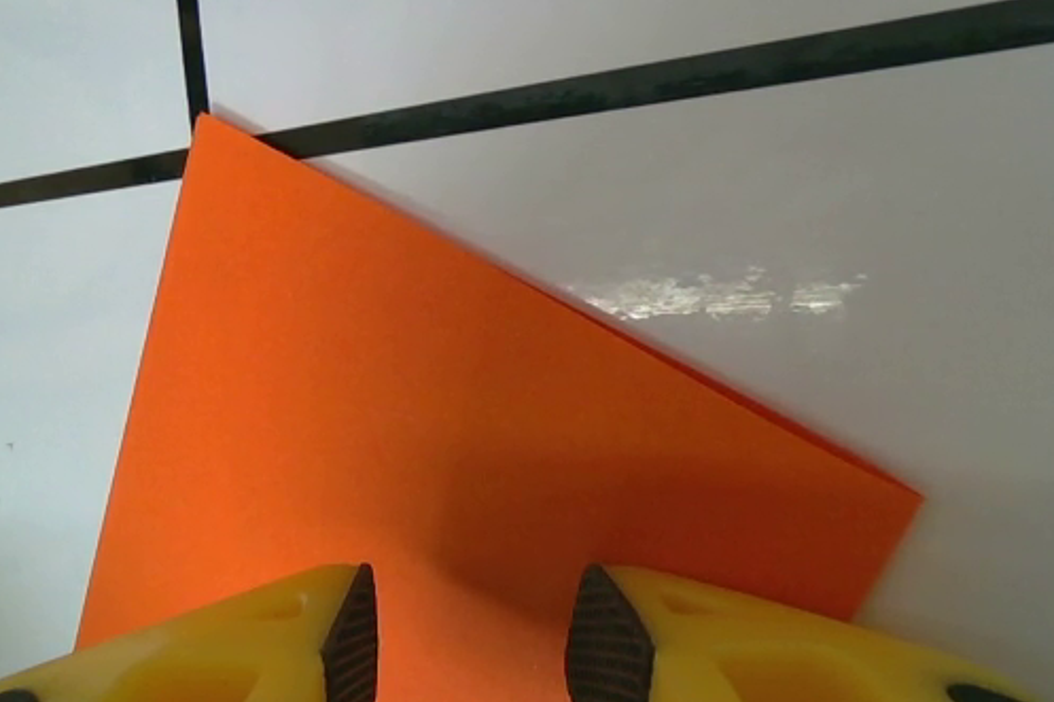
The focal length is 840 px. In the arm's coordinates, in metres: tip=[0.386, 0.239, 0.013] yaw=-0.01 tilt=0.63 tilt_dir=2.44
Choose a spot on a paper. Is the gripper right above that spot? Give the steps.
Paper: pixel (429, 412)
Spot straight below the gripper: (506, 590)
Gap right in the picture ≈ -0.010 m
Gap up in the picture ≈ 0.020 m
Picture right, in the arm's axes = (cos(yaw), sin(yaw)) = (cos(-0.01), sin(-0.01)) = (1.000, -0.010)
Picture up, in the arm's axes = (-sin(yaw), cos(yaw)) = (0.010, 1.000)
Move = gap right × picture right + gap up × picture up = -0.010 × (1.000, -0.010) + 0.020 × (0.010, 1.000) = (-0.010, 0.020) m
Target = tip + move = (0.386, 0.239) + (-0.010, 0.020) = (0.376, 0.259) m
Distance to move = √((-0.010)² + 0.020²) = 0.022 m
Lined up (within 0.02 m)? 0.022 ≥ 0.02, so no
